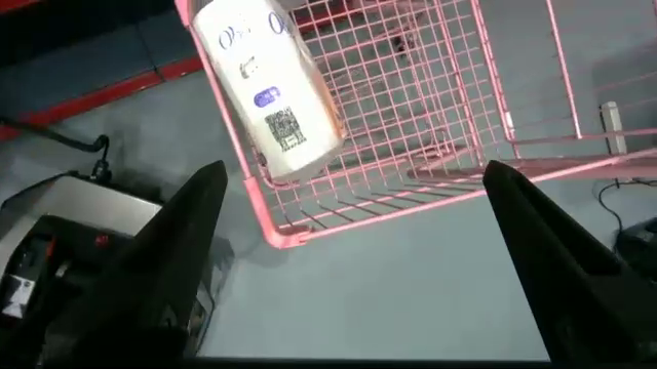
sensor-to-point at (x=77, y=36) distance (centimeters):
86.4
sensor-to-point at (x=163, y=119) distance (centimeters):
103.2
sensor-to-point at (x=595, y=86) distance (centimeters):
128.1
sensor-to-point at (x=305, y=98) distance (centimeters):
30.5
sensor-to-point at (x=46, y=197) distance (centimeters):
79.3
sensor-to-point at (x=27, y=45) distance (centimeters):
85.4
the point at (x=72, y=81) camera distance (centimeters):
88.4
